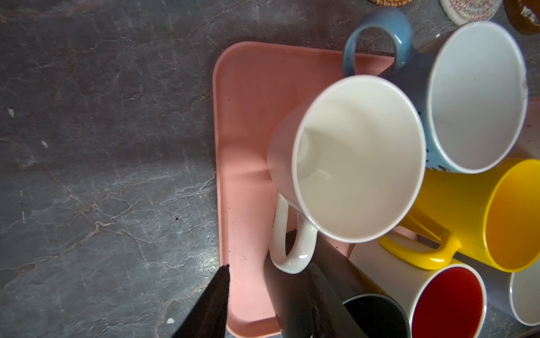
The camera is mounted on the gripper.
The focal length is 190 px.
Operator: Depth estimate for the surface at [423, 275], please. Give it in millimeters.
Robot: Estimated at 152 millimeters.
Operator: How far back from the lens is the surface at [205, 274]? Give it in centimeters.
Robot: Maybe 19.2 centimeters.
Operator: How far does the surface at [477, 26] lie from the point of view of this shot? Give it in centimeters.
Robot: Somewhere near 10.9 centimeters.
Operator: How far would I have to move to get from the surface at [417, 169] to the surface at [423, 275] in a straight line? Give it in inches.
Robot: Roughly 3.8 inches.
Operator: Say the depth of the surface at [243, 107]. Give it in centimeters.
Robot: 18.4 centimeters from the camera.
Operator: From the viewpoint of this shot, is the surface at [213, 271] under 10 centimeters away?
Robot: no
